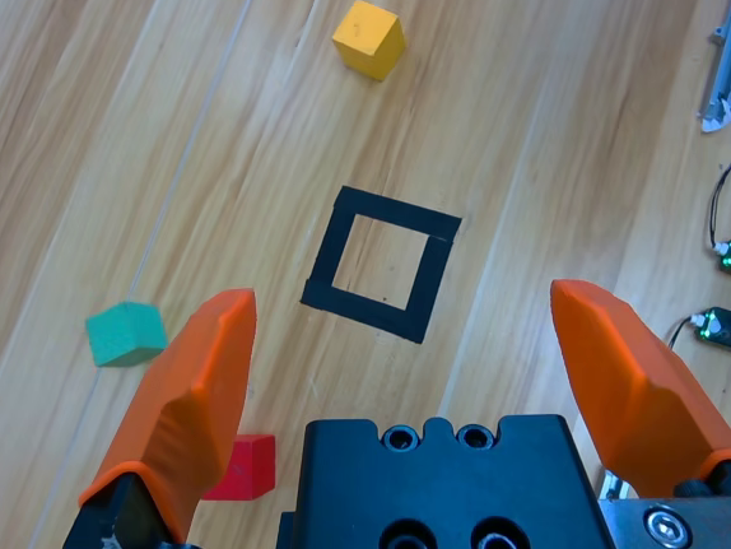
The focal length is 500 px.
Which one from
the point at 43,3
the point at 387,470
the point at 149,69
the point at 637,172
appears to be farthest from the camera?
the point at 43,3

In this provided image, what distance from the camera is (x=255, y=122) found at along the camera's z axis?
44.5 centimetres

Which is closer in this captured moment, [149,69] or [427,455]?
[427,455]

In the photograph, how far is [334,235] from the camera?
40.9cm

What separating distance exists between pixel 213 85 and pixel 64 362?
0.283m

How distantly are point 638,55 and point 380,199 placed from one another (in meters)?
0.228

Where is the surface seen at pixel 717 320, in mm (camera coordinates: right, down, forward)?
(233, 30, 324)

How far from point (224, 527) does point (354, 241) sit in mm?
245

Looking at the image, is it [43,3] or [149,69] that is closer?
[149,69]

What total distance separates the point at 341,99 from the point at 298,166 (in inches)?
2.70

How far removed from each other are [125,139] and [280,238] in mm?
193

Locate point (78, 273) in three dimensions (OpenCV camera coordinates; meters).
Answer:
(-0.263, -0.001, 0.459)

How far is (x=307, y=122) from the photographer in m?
0.434

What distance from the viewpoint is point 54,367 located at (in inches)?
17.60

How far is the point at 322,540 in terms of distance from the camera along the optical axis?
0.209ft

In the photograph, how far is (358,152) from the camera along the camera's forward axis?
0.417 meters

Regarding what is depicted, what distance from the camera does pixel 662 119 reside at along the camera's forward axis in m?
0.366

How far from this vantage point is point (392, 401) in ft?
1.227

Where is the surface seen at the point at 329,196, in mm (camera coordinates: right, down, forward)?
(-30, -64, 416)

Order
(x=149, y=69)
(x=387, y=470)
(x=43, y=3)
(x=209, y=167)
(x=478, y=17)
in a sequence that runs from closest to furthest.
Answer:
(x=387, y=470), (x=478, y=17), (x=209, y=167), (x=149, y=69), (x=43, y=3)

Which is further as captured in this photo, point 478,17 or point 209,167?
point 209,167

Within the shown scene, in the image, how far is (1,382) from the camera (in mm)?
457

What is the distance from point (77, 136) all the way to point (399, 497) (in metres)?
0.533
